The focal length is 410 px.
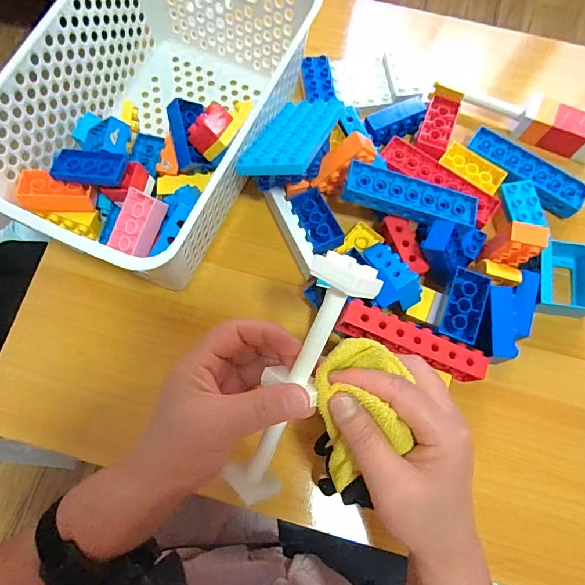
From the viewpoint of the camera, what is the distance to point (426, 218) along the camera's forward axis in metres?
0.408

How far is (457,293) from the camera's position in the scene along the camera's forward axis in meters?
0.374

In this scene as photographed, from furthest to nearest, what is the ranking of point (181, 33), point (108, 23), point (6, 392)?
point (181, 33) → point (108, 23) → point (6, 392)

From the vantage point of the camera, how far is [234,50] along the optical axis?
485 mm

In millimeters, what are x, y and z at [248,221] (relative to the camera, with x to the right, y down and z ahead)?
(-48, -73, 441)

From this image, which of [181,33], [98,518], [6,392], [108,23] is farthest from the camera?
[181,33]

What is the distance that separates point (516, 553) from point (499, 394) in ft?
0.447

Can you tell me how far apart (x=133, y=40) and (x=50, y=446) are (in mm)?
432

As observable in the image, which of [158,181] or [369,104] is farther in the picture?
[369,104]

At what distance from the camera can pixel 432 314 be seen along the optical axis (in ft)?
1.257

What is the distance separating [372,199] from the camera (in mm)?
394

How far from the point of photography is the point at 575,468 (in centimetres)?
38.4

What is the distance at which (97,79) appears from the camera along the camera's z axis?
434 mm

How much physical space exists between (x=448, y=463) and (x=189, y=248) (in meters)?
0.254

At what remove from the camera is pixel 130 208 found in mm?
368

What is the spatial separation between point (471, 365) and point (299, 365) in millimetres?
173

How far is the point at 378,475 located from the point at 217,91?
1.447ft

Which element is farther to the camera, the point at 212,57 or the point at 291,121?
the point at 212,57

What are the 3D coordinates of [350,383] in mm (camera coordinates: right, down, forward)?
(35, 56, 252)

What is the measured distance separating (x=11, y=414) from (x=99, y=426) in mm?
81

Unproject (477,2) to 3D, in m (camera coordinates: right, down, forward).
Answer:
(0.532, -0.838, 1.302)

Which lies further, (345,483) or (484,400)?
(484,400)

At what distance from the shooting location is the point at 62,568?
24.2 cm
